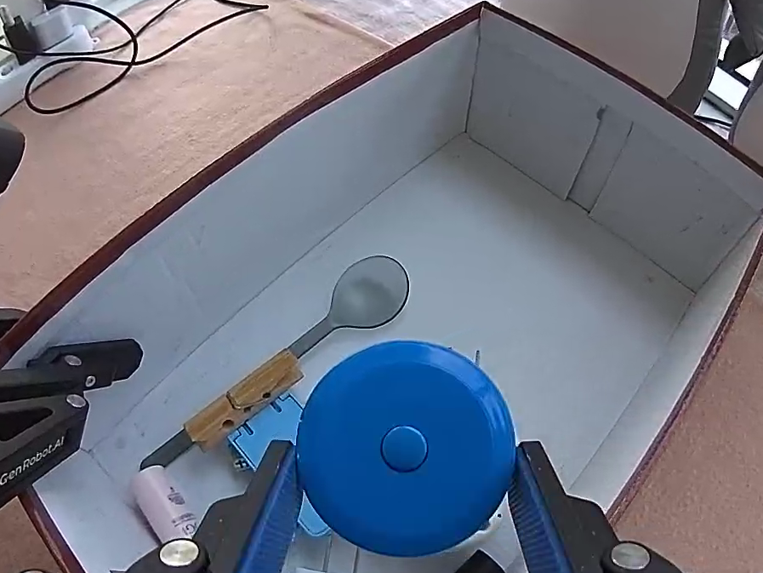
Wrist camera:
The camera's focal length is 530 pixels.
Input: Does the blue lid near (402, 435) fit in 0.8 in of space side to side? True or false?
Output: False
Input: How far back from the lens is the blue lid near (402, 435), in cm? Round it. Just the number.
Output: 11
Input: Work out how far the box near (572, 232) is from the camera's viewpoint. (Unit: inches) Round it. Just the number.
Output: 12
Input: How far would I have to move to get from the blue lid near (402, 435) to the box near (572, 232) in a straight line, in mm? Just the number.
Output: 234
